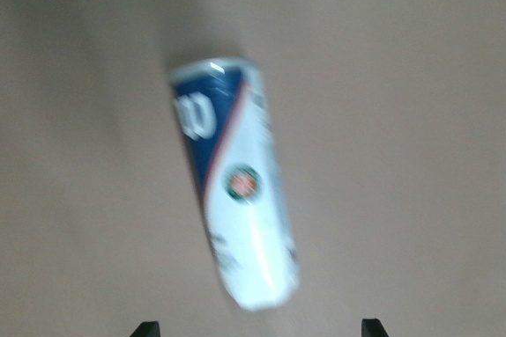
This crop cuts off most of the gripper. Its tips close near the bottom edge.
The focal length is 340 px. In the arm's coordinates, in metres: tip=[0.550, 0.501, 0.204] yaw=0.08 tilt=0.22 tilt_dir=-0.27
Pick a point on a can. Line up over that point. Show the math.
Can: pixel (236, 217)
Where the gripper would land: (237, 239)
Error right in the image ≈ 0.001 m
Error up in the image ≈ 0.020 m
Image right, in the arm's axes = (cos(yaw), sin(yaw)) = (cos(0.08), sin(0.08)) = (0.997, 0.080)
Image up, in the arm's axes = (-sin(yaw), cos(yaw)) = (-0.080, 0.997)
Move = error right · image right + error up · image up = 0.001 · (0.997, 0.080) + 0.020 · (-0.080, 0.997) = (-0.001, 0.020) m
New position = tip + move = (0.550, 0.501) + (-0.001, 0.020) = (0.549, 0.521) m
Length of the move = √((-0.001)² + 0.020²) = 0.02002 m
Already lined up (within 0.02 m)? 0.02002 ≥ 0.02, so no
